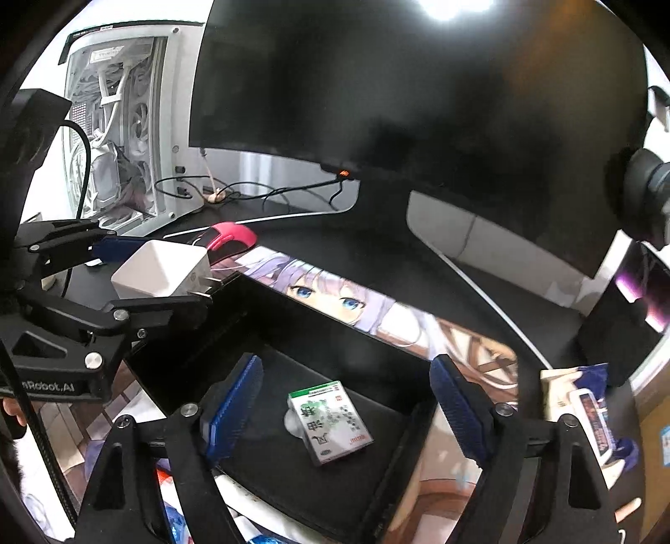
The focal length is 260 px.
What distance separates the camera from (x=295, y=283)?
1.013ft

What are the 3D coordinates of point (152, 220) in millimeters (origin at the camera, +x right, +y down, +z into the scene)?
(-350, -128, 352)

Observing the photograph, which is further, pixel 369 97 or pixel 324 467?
pixel 369 97

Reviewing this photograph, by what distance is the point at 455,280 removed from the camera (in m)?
0.347

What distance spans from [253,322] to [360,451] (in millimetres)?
143

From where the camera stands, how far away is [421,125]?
7.77 inches

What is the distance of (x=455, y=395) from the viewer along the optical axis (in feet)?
0.273

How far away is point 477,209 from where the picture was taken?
8.55 inches

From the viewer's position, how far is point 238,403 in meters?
0.083

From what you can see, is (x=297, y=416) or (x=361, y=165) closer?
(x=297, y=416)

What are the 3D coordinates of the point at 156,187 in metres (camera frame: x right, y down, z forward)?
(-0.344, -0.188, 0.340)

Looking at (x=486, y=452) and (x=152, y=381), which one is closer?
(x=486, y=452)

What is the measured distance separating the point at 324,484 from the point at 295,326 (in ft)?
0.393

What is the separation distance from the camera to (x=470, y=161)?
196mm

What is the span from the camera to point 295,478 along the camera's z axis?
0.455ft

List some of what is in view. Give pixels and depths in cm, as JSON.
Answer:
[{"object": "block", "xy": [161, 274], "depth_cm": 11.0}]

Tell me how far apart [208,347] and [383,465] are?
0.164 metres

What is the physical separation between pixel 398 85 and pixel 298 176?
14.77 inches
